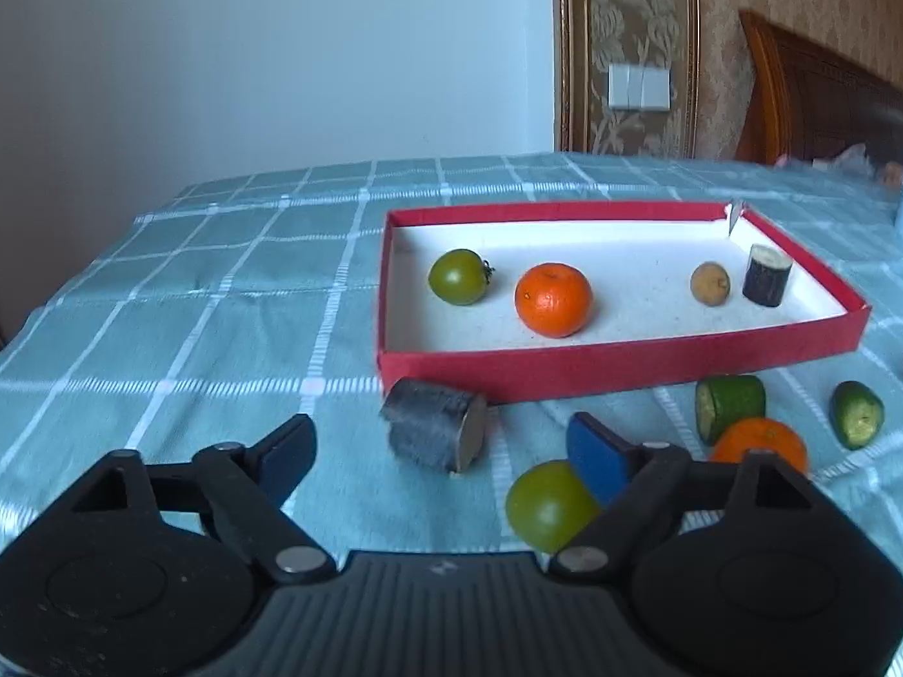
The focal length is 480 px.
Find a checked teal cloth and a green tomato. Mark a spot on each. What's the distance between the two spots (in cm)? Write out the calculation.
Checked teal cloth: at (229, 316), depth: about 30.4 cm
Green tomato: at (458, 276), depth: about 28.6 cm
Offset across the image: about 15.6 cm
Depth offset = 30.4 - 28.6 = 1.8 cm
Distance = sqrt(offset across the image^2 + depth offset^2) = sqrt(15.6^2 + 1.8^2) = 15.7 cm
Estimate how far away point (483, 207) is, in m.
0.369
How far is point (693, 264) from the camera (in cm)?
34.5
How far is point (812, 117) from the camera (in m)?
1.022
